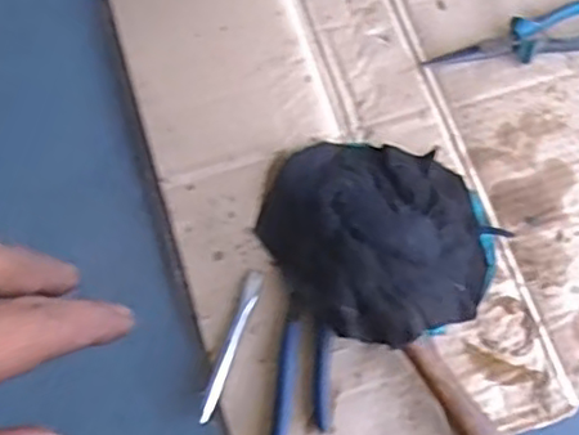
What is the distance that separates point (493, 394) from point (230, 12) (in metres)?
0.423

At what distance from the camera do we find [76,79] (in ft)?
2.303

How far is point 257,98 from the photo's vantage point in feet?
2.272

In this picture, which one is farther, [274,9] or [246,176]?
[274,9]

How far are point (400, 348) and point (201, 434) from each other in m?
0.173

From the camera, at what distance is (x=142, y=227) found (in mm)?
656

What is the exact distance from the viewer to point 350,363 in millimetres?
608

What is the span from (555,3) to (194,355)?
18.99 inches

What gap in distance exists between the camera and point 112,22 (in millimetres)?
727

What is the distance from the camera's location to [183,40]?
0.710m

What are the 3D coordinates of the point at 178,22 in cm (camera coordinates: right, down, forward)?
(-10.6, -18.6, 72.0)

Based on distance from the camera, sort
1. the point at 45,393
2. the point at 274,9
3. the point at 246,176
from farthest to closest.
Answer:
the point at 274,9
the point at 246,176
the point at 45,393

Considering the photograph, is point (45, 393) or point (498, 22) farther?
point (498, 22)

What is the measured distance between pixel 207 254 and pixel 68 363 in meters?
0.144

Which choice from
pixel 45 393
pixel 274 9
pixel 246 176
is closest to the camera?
pixel 45 393

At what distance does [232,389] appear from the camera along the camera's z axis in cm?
60.5

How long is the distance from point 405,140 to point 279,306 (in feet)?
0.633

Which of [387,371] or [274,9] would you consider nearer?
[387,371]

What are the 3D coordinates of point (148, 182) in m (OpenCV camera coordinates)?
(-0.126, -0.032, 0.674)

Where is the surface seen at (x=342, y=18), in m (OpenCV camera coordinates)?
(0.052, -0.194, 0.735)

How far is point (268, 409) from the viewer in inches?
23.54

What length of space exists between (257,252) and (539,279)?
23.8 centimetres

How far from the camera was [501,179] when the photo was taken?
66.8 centimetres
